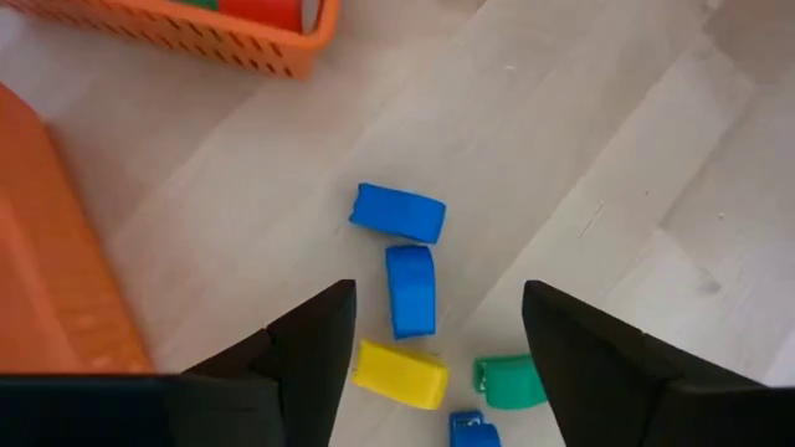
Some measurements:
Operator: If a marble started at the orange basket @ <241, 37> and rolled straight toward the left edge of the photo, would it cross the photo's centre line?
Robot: no
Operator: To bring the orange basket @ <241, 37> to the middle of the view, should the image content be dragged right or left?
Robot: right
